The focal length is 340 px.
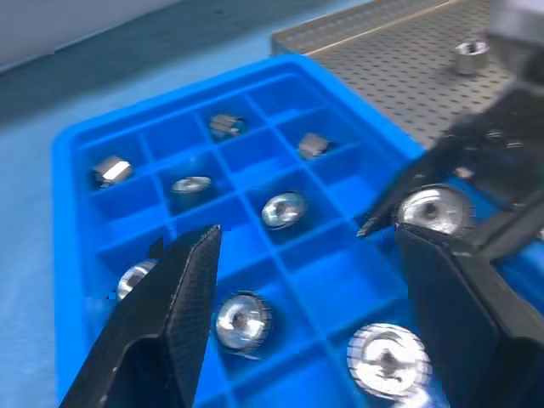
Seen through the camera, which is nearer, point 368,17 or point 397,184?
point 397,184

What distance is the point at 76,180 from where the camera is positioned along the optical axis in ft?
0.780

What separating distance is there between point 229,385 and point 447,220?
0.130 meters

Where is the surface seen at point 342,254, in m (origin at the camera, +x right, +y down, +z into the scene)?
(0.048, 0.032, 0.220)

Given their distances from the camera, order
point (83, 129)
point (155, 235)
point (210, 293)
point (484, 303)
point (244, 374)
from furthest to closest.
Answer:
point (83, 129)
point (155, 235)
point (244, 374)
point (210, 293)
point (484, 303)

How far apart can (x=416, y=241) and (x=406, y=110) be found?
0.288 metres

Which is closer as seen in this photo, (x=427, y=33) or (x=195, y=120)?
(x=195, y=120)

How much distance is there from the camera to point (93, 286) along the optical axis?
0.190m

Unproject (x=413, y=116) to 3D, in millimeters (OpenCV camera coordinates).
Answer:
(143, -91, 328)

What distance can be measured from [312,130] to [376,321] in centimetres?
17.1

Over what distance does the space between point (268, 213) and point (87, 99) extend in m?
0.339

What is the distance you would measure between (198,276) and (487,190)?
160mm

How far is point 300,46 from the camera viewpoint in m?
0.440

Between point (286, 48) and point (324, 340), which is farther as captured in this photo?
point (286, 48)

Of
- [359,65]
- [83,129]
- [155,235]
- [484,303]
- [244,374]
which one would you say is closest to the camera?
[484,303]

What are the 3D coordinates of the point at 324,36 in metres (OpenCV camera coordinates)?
(0.074, -0.233, 0.448)

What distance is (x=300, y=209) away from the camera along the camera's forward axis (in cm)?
23.1

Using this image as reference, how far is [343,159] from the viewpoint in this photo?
0.253 m

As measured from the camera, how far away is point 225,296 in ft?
0.654

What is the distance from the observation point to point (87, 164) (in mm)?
269

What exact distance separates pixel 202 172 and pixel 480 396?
0.239 meters

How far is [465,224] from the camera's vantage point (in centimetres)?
14.7

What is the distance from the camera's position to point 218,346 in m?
0.183
